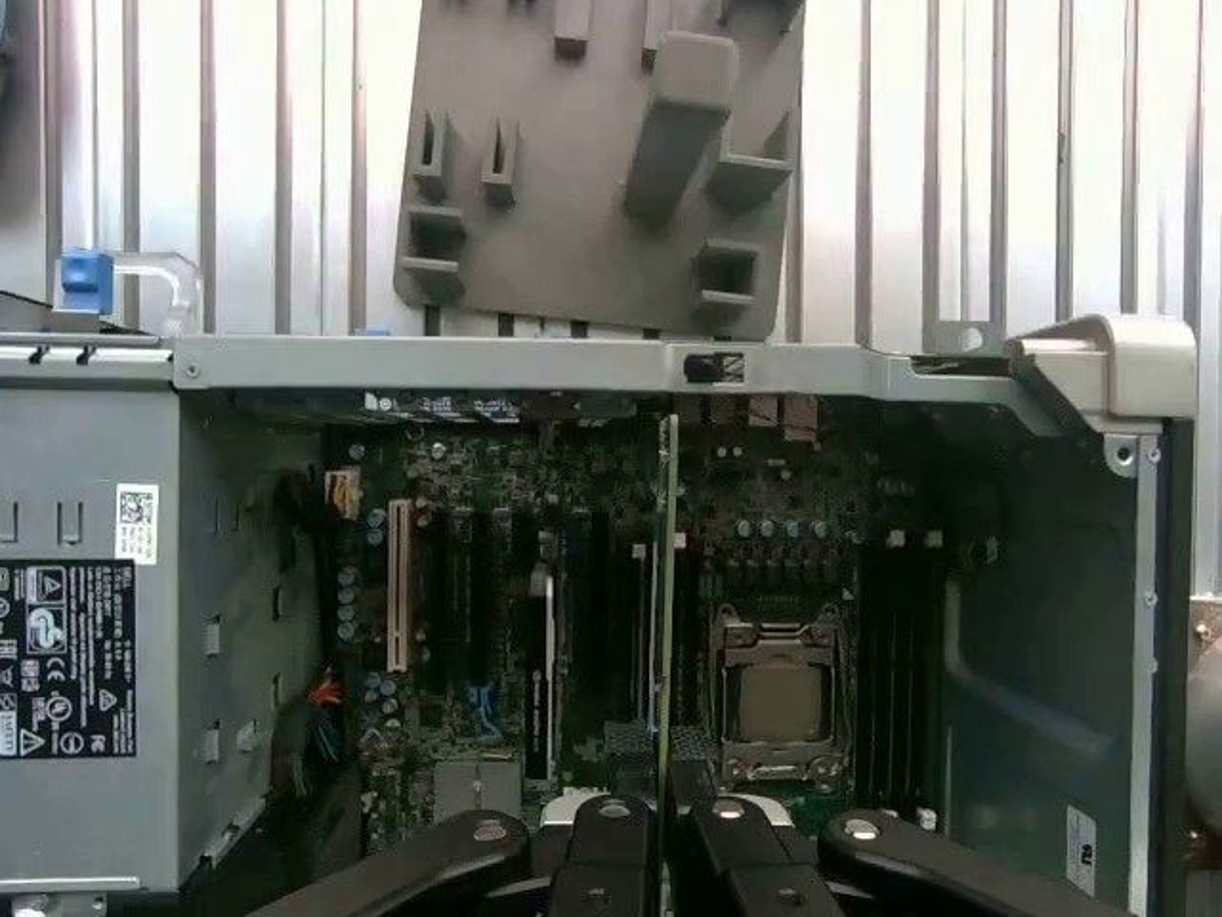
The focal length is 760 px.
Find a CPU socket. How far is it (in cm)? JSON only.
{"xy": [778, 679], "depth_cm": 39.7}
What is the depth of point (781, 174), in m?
0.38
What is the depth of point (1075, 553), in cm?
30.7
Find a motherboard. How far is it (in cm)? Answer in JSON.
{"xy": [583, 602], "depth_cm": 39.7}
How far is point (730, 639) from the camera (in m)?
0.40
